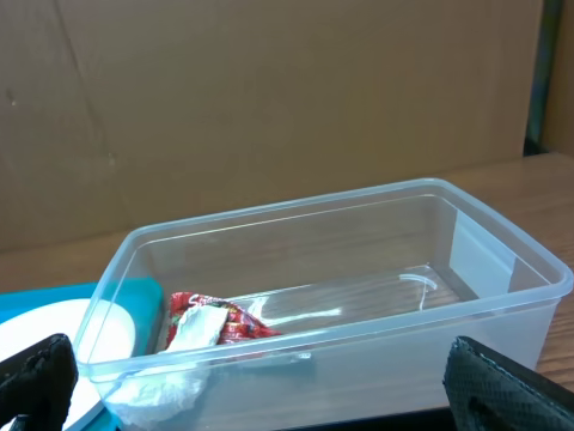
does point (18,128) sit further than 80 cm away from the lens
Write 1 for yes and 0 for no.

0

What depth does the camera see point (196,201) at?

62.2 cm.

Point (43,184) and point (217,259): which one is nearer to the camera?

Point (217,259).

